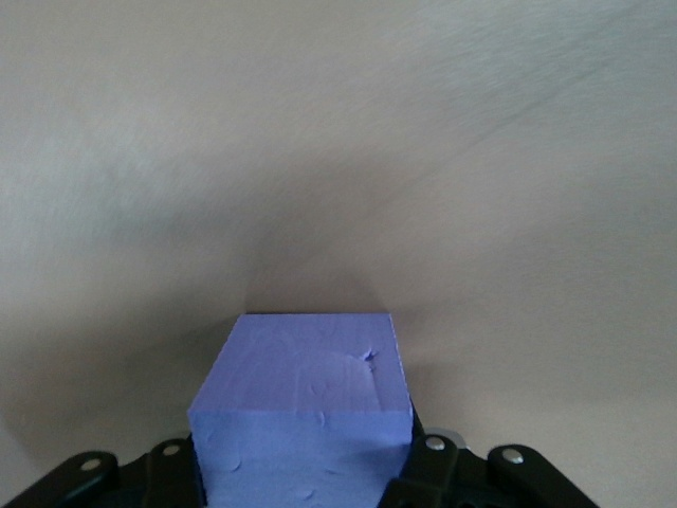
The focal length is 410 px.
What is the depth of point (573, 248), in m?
0.148
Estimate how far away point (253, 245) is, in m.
0.155
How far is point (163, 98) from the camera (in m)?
0.142
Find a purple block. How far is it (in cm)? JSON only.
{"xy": [299, 413], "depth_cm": 10.3}
